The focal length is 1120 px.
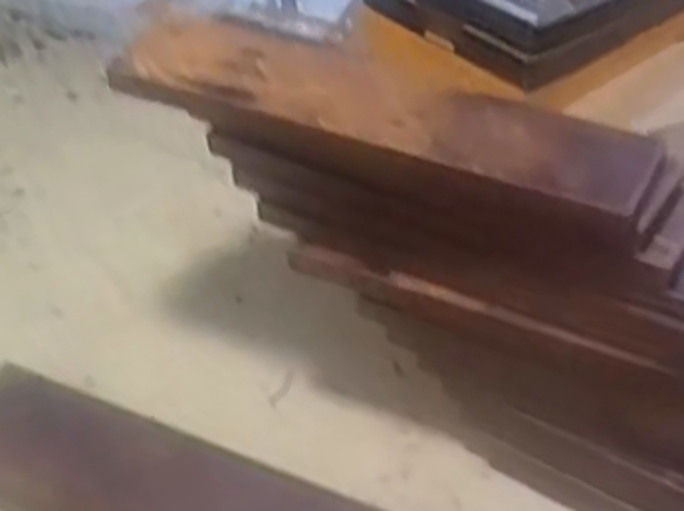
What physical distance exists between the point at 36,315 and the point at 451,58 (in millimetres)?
411

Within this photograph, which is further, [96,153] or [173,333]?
[96,153]

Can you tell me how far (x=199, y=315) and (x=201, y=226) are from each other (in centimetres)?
9.2

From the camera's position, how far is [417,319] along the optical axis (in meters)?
0.626

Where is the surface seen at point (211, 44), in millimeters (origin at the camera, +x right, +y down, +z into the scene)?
(-69, -111, 620)

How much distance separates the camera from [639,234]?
518 mm

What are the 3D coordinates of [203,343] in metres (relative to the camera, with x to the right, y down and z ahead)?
(-0.095, 0.061, 0.774)

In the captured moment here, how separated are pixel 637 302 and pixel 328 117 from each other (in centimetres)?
17.8

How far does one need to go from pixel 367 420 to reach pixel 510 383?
135 millimetres

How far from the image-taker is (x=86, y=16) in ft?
3.513

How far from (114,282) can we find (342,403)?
7.92 inches

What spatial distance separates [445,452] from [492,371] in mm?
97

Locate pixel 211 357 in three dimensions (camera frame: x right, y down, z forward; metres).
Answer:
(-0.089, 0.070, 0.765)

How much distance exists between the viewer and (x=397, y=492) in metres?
0.679

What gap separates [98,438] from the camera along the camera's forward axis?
52.6 cm

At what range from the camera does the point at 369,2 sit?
3.453 ft

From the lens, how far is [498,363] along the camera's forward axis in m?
0.614

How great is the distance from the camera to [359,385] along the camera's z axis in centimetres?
74.3

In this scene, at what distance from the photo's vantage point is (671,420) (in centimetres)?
57.2
